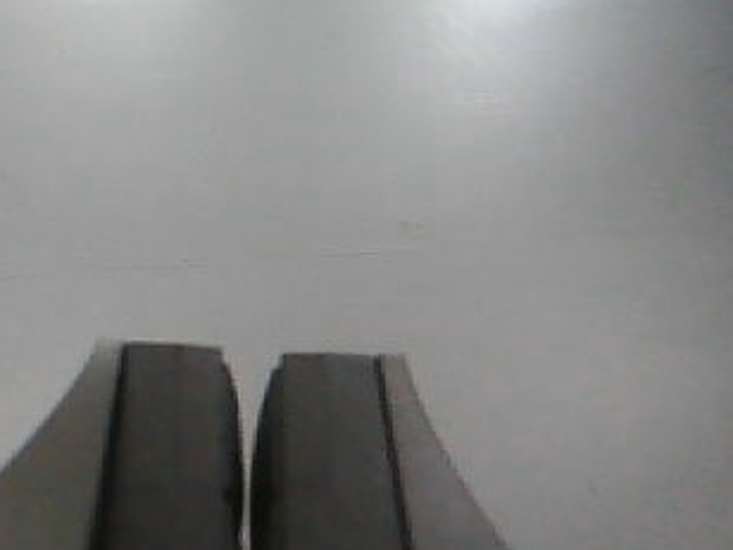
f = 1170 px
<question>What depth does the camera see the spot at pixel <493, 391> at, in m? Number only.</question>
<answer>1.30</answer>
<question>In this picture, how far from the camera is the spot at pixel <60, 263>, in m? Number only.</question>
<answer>1.40</answer>
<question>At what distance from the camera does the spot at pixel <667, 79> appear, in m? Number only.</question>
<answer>1.75</answer>
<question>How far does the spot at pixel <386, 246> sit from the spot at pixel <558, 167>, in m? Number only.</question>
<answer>0.28</answer>
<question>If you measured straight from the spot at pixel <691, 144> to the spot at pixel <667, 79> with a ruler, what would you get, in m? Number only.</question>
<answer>0.16</answer>
